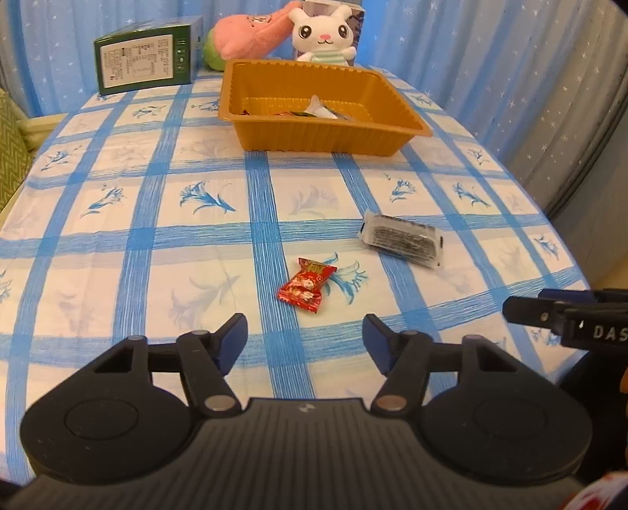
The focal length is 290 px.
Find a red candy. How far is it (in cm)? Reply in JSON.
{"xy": [307, 285], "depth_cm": 22.5}
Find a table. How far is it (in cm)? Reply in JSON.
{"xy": [117, 251], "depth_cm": 23.1}
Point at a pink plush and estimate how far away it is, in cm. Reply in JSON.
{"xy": [251, 37], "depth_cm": 48.5}
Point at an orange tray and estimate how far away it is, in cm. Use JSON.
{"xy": [314, 135], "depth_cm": 34.0}
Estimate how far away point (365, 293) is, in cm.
24.7
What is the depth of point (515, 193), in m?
0.410
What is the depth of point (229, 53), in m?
0.466
